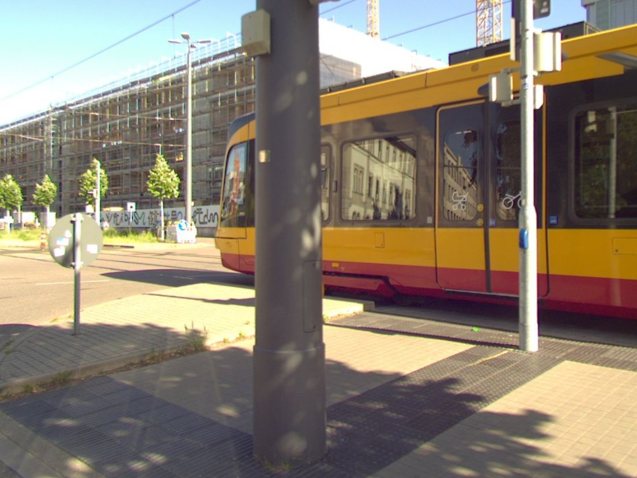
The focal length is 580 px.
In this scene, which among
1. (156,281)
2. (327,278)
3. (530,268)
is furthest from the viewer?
(156,281)

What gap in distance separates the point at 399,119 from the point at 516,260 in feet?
8.39

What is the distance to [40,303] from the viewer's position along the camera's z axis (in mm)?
10233

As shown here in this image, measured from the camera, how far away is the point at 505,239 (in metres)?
6.81

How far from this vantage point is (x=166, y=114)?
77.0 meters

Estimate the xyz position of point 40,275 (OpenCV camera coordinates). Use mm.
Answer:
(-7548, 940, 15949)

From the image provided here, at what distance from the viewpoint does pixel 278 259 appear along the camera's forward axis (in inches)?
392

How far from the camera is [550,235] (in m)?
6.34

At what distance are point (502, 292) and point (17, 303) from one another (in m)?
8.16

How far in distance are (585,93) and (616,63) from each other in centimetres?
43

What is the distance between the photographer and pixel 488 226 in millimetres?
7040

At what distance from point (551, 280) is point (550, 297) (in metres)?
0.47

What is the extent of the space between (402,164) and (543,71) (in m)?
3.15

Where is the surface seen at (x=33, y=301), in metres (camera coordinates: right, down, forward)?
(-5.00, 1.06, 10.32)

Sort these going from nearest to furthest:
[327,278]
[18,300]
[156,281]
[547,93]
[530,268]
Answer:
1. [547,93]
2. [530,268]
3. [327,278]
4. [18,300]
5. [156,281]

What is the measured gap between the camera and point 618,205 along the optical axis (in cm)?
599

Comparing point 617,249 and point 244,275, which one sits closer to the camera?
point 617,249

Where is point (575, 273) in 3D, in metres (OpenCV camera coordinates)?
(2.81, 0.36, 6.25)

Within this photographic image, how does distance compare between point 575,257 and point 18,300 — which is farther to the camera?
point 18,300

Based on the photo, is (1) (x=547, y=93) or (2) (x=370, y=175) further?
(2) (x=370, y=175)

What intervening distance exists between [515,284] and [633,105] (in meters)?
2.30

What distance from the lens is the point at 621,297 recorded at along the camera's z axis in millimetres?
5921

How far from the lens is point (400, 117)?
7982 mm
